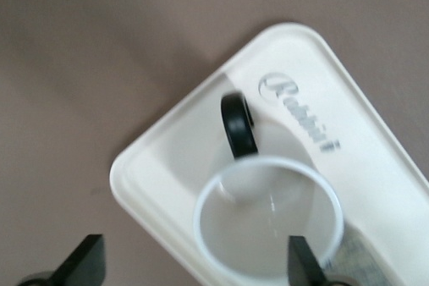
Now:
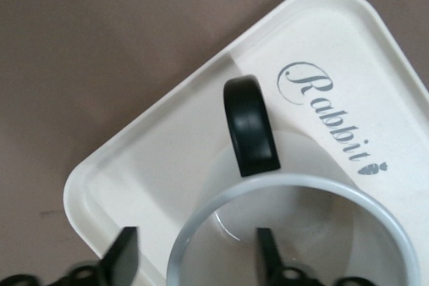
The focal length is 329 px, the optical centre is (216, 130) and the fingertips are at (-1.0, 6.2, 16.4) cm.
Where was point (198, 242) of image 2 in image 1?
[210, 205]
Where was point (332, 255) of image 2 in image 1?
[300, 211]
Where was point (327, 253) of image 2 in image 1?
[297, 209]
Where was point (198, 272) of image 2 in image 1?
[210, 223]
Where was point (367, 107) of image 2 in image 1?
[324, 104]
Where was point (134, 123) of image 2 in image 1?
[157, 124]
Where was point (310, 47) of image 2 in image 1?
[281, 63]
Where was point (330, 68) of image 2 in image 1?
[296, 77]
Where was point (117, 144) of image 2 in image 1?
[146, 139]
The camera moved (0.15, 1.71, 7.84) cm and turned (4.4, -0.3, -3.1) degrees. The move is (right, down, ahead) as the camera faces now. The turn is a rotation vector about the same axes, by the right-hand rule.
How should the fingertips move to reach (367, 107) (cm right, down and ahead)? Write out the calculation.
In image 1: (324, 104)
Lens distortion: small
Corrected for the turn = (324, 104) rotated by (-4.4, 0.3, 3.1) degrees = (326, 135)
Shift in x = 326 - 367 = -41 px
Pixels from centre = 326 - 216 = 110 px
Depth = (focal length * move right - pixels from centre * move ahead) / shift = (329 * 0.15 - 110 * 7.84) / (-41) = (49.35 - 862.4) / (-41) = -813.05 / (-41) = 19.8 cm
Right of the camera = (x - centre x) * depth / focal length = (367 - 216) * 19.8 / 329 = 9.1 cm
Down from the camera = (y - centre y) * depth / focal length = (107 - 130) * 19.8 / 329 = -1.4 cm
From the fingertips = (right, down, depth) - fingertips = (9.1, -1.4, 19.8) - (-1.0, 6.2, 16.4) = (10.1, -7.6, 3.4) cm
Would closing now pinch that exact spot? no
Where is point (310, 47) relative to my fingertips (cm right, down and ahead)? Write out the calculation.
In image 1: (281, 63)
Lens distortion: small
Corrected for the turn = (281, 63) rotated by (-4.4, 0.3, 3.1) degrees = (285, 92)
Shift in y = 92 - 47 = 45 px
Pixels from centre = 92 - 130 = -38 px
Depth = (focal length * move down - pixels from centre * move ahead) / shift = (329 * 1.71 - (-38) * 7.84) / 45 = (562.59 - (-297.92)) / 45 = 860.51 / 45 = 19.1 cm
Right of the camera = (x - centre x) * depth / focal length = (310 - 216) * 19.1 / 329 = 5.5 cm
Down from the camera = (y - centre y) * depth / focal length = (47 - 130) * 19.1 / 329 = -4.8 cm
From the fingertips = (right, down, depth) - fingertips = (5.5, -4.8, 19.1) - (-1.0, 6.2, 16.4) = (6.5, -11.0, 2.7) cm
Would closing now pinch that exact spot? no
